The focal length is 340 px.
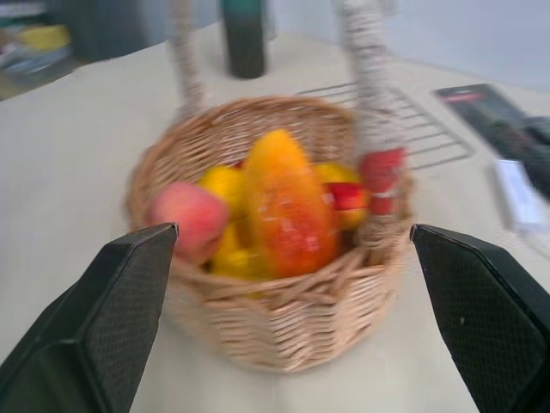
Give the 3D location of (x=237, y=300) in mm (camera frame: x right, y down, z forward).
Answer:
(-16, 46, 165)

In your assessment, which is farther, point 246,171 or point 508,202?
point 508,202

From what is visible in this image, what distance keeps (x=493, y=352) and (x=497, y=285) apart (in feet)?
0.044

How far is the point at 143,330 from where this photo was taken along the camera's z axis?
77 millimetres

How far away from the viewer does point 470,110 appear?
0.477 meters

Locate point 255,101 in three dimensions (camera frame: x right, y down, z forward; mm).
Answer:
(-12, -89, 290)

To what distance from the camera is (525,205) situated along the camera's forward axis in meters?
0.322

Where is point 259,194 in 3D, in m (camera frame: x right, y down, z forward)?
(-0.006, -0.006, 0.204)

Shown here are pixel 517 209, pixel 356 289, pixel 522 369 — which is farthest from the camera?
pixel 517 209

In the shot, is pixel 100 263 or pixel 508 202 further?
pixel 508 202

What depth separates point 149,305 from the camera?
0.081 m

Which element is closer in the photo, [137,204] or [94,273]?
[94,273]

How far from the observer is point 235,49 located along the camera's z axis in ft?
1.796

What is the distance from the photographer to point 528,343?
0.058 metres

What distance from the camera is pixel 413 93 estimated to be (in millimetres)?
528

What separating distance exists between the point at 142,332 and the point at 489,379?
0.243 ft

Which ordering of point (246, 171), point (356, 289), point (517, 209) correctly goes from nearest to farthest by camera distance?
point (356, 289), point (246, 171), point (517, 209)

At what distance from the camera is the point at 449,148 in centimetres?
41.6

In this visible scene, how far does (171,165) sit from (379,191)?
0.172m

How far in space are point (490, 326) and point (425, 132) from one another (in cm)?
43.2

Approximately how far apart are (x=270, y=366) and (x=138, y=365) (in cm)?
15.5

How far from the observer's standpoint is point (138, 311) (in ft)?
0.244
